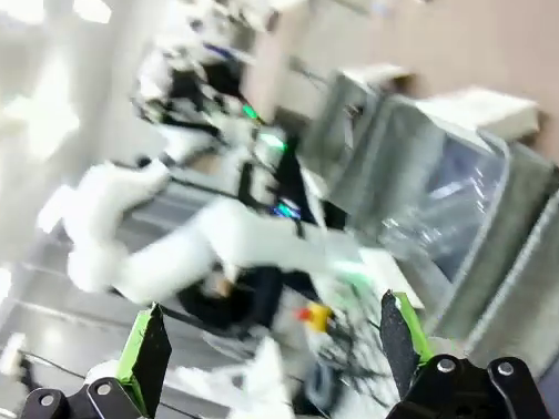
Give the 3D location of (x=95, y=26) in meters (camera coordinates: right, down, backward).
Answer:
(-2.045, -2.092, -3.935)

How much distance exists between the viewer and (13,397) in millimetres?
2534

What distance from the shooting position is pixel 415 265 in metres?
0.55

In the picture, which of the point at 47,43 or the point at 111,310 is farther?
the point at 111,310

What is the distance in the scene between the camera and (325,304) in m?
1.03

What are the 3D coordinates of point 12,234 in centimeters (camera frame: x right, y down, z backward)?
(-246.3, 22.5, -318.8)

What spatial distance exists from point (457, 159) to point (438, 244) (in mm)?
126

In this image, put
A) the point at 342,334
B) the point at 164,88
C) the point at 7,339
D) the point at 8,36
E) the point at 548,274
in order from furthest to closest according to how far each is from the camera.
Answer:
1. the point at 7,339
2. the point at 8,36
3. the point at 342,334
4. the point at 164,88
5. the point at 548,274

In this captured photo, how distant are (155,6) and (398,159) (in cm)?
581.5

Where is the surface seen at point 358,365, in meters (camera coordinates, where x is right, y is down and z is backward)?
(0.187, 0.360, -0.885)

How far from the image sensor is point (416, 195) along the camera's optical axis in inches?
23.96

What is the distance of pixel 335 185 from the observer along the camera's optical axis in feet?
2.26

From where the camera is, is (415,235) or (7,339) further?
(7,339)

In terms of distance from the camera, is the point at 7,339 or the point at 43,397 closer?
the point at 43,397

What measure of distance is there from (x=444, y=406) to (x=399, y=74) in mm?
706

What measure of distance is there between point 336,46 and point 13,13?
238.1 cm

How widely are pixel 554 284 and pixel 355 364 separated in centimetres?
66.6

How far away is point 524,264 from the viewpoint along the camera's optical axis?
288 mm

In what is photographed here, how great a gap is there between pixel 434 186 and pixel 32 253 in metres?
4.25

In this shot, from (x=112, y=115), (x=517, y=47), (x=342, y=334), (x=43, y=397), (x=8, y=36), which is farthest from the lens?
(x=112, y=115)

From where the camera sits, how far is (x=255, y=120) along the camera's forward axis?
211.4 centimetres

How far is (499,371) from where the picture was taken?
0.09 meters

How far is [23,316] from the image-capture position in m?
3.15
